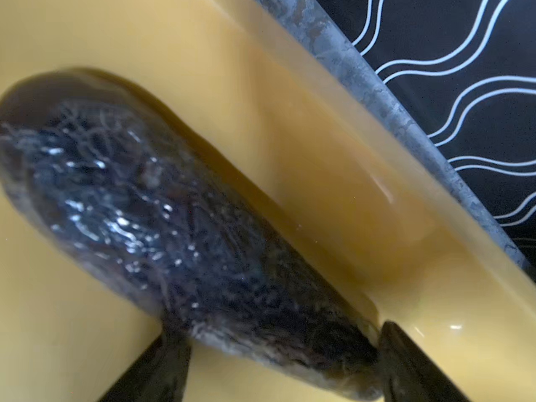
Decreasing the gripper's distance from the eggplant at (156, 221) requires a lateral move to the left.
The eggplant at (156, 221) reaches the yellow tray at (15, 334) after moving, by the camera's directions, 47mm to the left, 32mm down and 15mm forward.
